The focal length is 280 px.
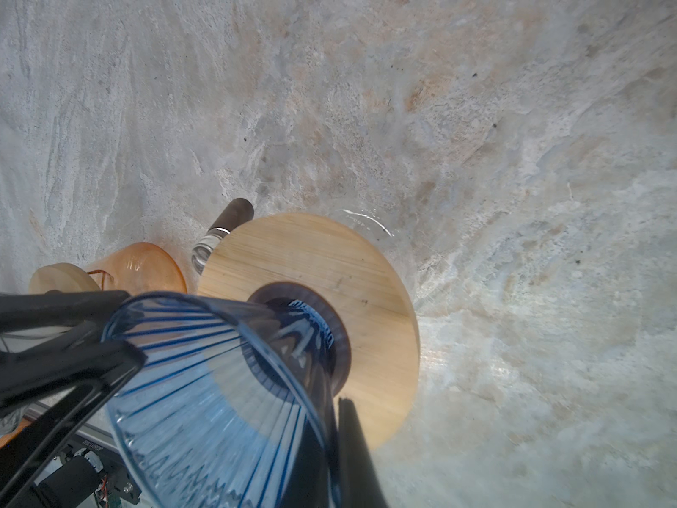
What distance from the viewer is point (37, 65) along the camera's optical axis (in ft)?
1.094

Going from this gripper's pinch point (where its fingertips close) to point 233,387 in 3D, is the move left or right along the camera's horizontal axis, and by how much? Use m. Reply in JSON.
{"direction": "left", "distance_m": 0.045}

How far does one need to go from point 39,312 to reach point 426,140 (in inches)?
8.84

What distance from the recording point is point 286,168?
0.254 meters

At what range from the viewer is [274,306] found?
0.428ft

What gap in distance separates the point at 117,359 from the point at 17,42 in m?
0.489

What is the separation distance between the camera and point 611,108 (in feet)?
0.577

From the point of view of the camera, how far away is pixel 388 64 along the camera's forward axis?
0.691 feet

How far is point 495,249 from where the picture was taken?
0.212 meters

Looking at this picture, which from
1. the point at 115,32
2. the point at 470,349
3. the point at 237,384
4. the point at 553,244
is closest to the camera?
the point at 237,384

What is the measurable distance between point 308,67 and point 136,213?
10.01 inches

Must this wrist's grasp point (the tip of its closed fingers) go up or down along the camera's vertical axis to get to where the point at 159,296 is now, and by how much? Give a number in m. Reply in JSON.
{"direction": "up", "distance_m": 0.038}

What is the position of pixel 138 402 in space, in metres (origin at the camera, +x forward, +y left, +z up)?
(0.111, 0.079, -0.055)

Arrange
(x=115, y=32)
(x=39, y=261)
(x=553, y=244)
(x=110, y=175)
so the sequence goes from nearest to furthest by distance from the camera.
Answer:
(x=553, y=244), (x=115, y=32), (x=110, y=175), (x=39, y=261)

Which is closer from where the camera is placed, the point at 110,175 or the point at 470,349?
the point at 470,349

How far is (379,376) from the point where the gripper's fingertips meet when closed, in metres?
0.038

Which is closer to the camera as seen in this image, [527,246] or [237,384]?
[237,384]

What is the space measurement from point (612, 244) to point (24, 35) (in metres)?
0.621

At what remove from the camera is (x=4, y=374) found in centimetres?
7.5

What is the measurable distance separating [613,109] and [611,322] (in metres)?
0.128

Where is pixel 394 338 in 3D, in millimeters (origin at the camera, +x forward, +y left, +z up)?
(120, -23, -33)

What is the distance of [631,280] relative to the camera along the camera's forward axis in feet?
0.621

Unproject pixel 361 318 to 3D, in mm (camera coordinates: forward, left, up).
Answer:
(123, -9, -26)

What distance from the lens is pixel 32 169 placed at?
1.240ft

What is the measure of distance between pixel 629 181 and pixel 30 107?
24.17 inches

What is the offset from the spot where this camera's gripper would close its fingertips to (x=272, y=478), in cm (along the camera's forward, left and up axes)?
(1.8, 2.3, -3.3)

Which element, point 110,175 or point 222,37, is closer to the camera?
point 222,37
